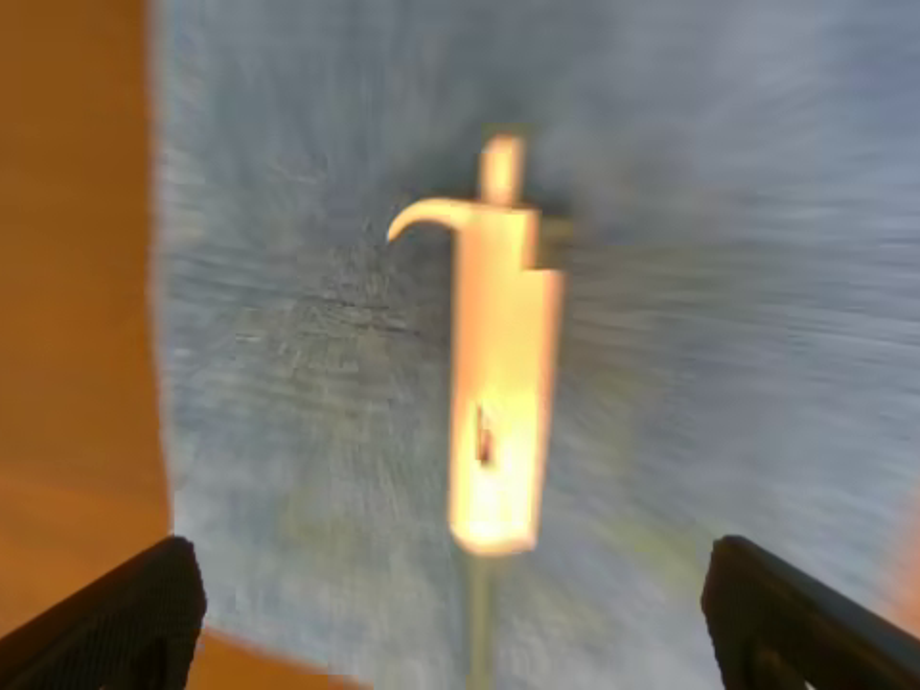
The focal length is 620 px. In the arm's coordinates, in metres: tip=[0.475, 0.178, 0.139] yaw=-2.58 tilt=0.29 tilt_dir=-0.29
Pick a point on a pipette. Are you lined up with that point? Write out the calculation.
Pipette: pixel (499, 386)
Going straight down, the gripper lands at: (532, 363)
Offset right in the picture: about -0.011 m
Offset up in the picture: about -0.007 m
Picture right, in the arm's axes = (cos(yaw), sin(yaw)) = (cos(-2.58), sin(-2.58)) = (-0.846, -0.533)
Picture up, in the arm's axes = (-sin(yaw), cos(yaw)) = (0.533, -0.846)
Move = offset right * picture right + offset up * picture up = -0.011 * (-0.846, -0.533) + (-0.007) * (0.533, -0.846) = (0.006, 0.012) m
Goal = tip + move = (0.475, 0.178) + (0.006, 0.012) = (0.481, 0.190) m
Length of the move = sqrt(0.006^2 + 0.012^2) = 0.013 m
Lined up (within 0.02 m)? 0.013 < 0.02, so yes
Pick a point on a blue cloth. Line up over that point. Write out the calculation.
Blue cloth: pixel (758, 288)
Going straight down, the gripper lands at: (532, 363)
Offset right in the picture: about 0.071 m
Offset up in the picture: about 0.027 m
Picture right, in the arm's axes = (cos(yaw), sin(yaw)) = (cos(-2.58), sin(-2.58)) = (-0.846, -0.533)
Picture up, in the arm's axes = (-sin(yaw), cos(yaw)) = (0.533, -0.846)
Move = offset right * picture right + offset up * picture up = 0.071 * (-0.846, -0.533) + 0.027 * (0.533, -0.846) = (-0.046, -0.061) m
Goal = tip + move = (0.475, 0.178) + (-0.046, -0.061) = (0.429, 0.117) m
Length of the move = sqrt((-0.046)^2 + (-0.061)^2) = 0.076 m
Lined up already (within 0.02 m)? 0.076 >= 0.02, so no
